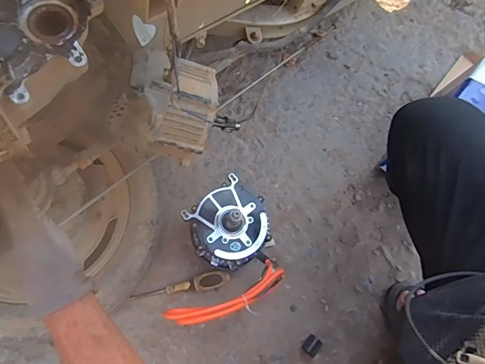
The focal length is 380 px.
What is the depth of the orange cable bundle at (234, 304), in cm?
62.5
